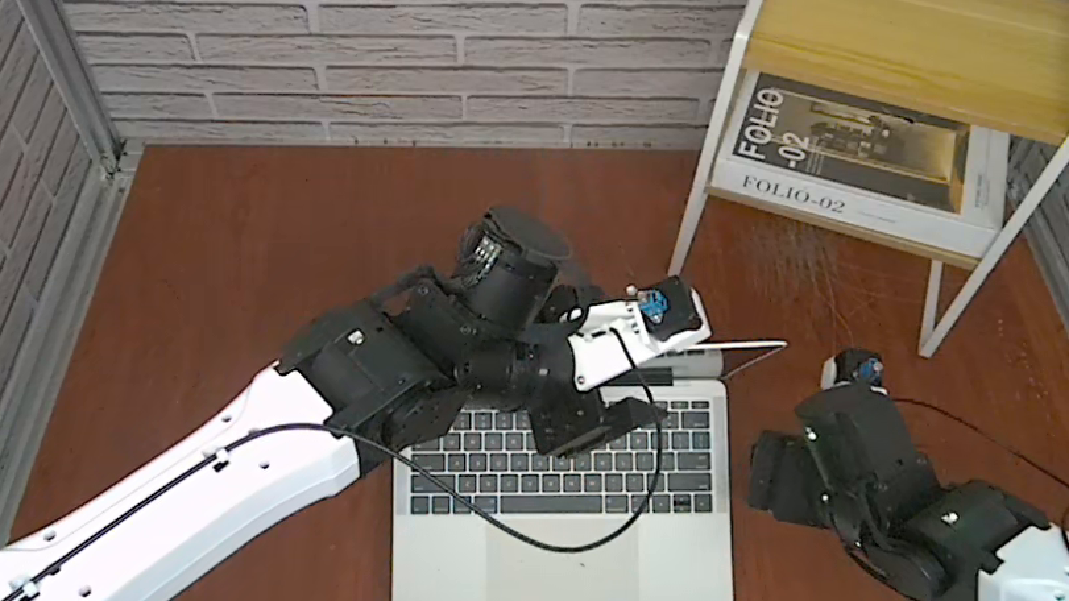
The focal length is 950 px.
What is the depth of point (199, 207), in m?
1.164
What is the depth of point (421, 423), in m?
0.500
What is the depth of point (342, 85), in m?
1.190
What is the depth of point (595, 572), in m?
0.856
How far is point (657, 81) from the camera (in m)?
1.176
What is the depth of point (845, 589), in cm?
88.1
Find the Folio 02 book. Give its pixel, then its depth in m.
(802, 143), 0.962 m
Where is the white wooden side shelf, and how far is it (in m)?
(980, 50), 0.867 m
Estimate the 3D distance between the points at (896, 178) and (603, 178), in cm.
37.7
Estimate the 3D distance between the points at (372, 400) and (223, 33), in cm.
77.0
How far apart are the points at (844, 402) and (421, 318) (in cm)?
32.4
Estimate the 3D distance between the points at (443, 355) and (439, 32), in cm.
66.8
